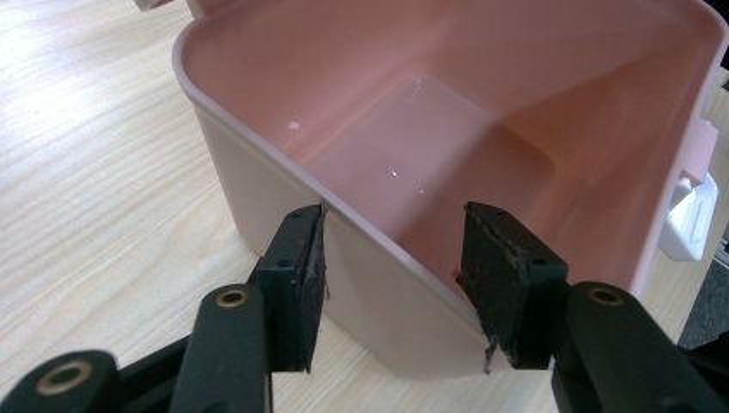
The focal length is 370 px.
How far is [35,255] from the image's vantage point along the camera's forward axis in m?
0.194

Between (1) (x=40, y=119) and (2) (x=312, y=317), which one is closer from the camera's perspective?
(2) (x=312, y=317)

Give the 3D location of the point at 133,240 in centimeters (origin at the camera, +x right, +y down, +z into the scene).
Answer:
(-12.8, 1.9, 20.7)

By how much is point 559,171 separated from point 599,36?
9.1cm

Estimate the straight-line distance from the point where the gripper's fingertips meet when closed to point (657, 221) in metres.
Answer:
0.082

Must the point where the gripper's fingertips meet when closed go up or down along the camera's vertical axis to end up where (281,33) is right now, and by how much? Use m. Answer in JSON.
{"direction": "up", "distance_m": 0.094}

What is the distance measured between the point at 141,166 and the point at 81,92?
0.245 ft

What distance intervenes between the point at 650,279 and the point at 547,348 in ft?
0.785

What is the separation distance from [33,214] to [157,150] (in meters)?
0.072

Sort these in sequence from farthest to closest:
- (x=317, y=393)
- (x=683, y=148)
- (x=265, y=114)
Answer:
(x=265, y=114) > (x=317, y=393) > (x=683, y=148)

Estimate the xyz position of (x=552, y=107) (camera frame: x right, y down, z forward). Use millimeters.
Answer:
(135, -70, 263)

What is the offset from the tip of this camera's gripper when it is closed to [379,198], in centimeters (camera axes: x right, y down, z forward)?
(0.0, -1.1, 12.8)

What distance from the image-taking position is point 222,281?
205 mm

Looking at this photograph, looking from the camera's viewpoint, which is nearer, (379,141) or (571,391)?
(571,391)

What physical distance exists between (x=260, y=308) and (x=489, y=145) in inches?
9.83

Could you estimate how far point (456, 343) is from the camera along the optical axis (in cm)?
10.1

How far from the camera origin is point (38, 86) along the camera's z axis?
243mm

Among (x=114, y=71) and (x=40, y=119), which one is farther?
(x=114, y=71)

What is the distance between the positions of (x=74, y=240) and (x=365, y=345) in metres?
0.168

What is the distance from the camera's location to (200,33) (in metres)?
0.142

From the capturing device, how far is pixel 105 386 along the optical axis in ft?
0.171

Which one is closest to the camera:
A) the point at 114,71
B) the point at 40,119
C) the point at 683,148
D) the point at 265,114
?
the point at 683,148

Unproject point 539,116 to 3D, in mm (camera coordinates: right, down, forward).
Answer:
(130, -66, 273)

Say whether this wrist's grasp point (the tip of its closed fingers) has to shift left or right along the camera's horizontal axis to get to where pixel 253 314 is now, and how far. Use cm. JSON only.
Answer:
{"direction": "left", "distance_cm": 2.9}

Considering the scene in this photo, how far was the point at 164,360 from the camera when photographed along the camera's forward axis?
6.4 cm

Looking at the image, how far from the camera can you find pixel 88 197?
21.4 centimetres

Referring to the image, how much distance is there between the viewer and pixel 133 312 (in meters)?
0.190
